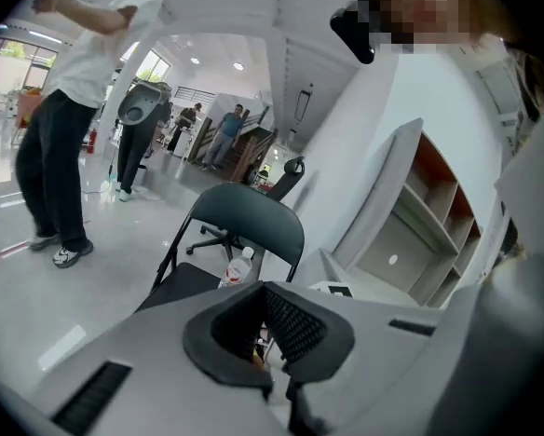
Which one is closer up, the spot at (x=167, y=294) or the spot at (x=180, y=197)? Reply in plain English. It's the spot at (x=167, y=294).
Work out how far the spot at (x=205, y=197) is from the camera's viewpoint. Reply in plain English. About 0.47 meters.
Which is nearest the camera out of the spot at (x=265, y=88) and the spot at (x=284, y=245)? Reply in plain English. It looks like the spot at (x=284, y=245) is nearer.
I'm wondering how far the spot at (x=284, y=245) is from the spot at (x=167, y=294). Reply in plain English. The distance is about 0.45 meters.
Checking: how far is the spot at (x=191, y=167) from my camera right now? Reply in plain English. Roughly 2.99 meters.
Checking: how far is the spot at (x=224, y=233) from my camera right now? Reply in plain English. Looks like 1.41 meters.
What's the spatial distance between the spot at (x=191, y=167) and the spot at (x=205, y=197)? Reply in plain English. About 3.26 meters, straight-line.
